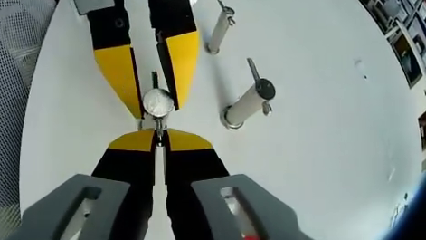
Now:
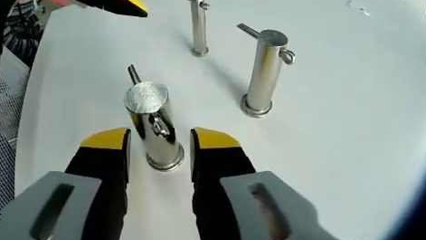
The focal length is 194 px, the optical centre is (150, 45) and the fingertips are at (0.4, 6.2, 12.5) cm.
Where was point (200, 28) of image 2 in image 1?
[220, 33]
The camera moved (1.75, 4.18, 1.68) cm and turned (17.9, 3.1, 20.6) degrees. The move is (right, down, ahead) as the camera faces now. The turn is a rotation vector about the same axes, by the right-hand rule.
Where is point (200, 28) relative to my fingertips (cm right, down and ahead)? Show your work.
Match in image 1: (220, 33)
Lens distortion: small
Corrected for the turn = (220, 33) rotated by (-17.9, -3.1, -20.6) degrees = (211, 71)
Parallax in y = 71 − 28 = 43 px
Pixels from centre = 71 − 45 = 26 px
Depth = (focal length × move down − pixels from centre × move ahead) ÷ parallax = (194 × 4.18 − 26 × 1.68) ÷ 43 = (810.92 − 43.68) ÷ 43 = 767.24 ÷ 43 = 17.8 cm
Right of the camera = (x − centre x) × depth ÷ focal length = (200 − 150) × 17.8 ÷ 194 = 4.6 cm
Down from the camera = (y − centre y) × depth ÷ focal length = (28 − 45) × 17.8 ÷ 194 = -1.6 cm
Offset = (right, down, depth) − fingertips = (4.6, -1.6, 17.8) − (0.4, 6.2, 12.5) = (4.2, -7.8, 5.3) cm
Would closing now pinch that exact spot? no
